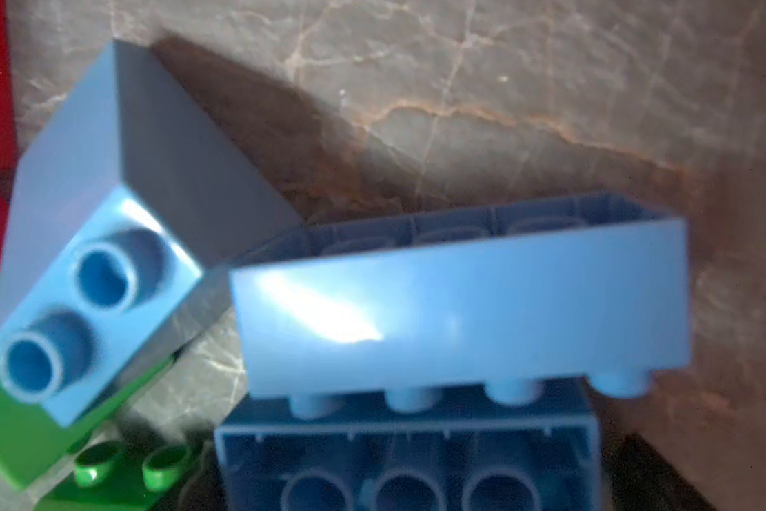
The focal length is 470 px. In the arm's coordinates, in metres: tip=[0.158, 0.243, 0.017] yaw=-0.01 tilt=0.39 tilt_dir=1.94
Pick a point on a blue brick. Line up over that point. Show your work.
Blue brick: at (142, 200)
Where the gripper would land: (421, 445)
Offset right in the image ≈ -0.032 m
Offset up in the image ≈ 0.055 m
Image right, in the arm's axes = (cos(yaw), sin(yaw)) = (cos(-0.01), sin(-0.01)) = (1.000, -0.010)
Image up, in the arm's axes = (-sin(yaw), cos(yaw)) = (0.010, 1.000)
Move = offset right × image right + offset up × image up = -0.032 × (1.000, -0.010) + 0.055 × (0.010, 1.000) = (-0.031, 0.055) m
Target = tip + move = (0.158, 0.243) + (-0.031, 0.055) = (0.127, 0.298) m
Distance to move = √((-0.031)² + 0.055²) = 0.063 m
Lined up already (within 0.02 m)? 0.063 ≥ 0.02, so no
